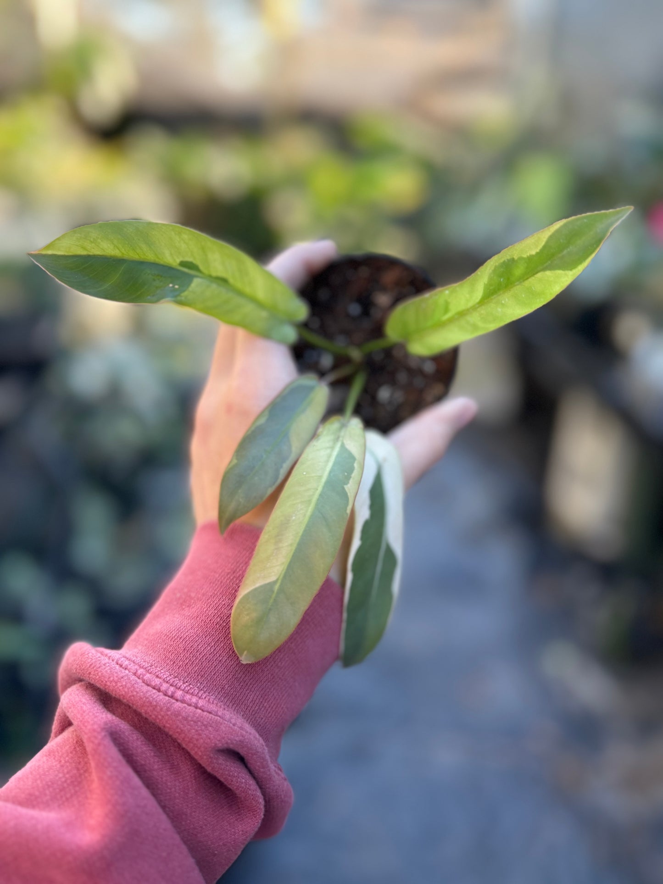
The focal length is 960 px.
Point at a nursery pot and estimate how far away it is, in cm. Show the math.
Position in the image: (361, 323)
Edges: (337, 259), (409, 416)
Size in the image = √((409 - 337)² + (416 - 259)²) = 173 px
Actual size ≈ 8.2 cm
Depth = focal length · actual size / size in the image = 960 · 8.2 / 173 = 45.5 cm
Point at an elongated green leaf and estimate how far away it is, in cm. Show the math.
Position in the image: (173, 274)
Edges: (33, 253), (306, 308)
Size in the image = √((306 - 33)² + (308 - 253)²) = 278 px
Actual size ≈ 9.8 cm
Depth = focal length · actual size / size in the image = 960 · 9.8 / 278 = 33.8 cm
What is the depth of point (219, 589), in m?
0.339
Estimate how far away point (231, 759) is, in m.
0.303
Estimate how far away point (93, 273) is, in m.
0.323
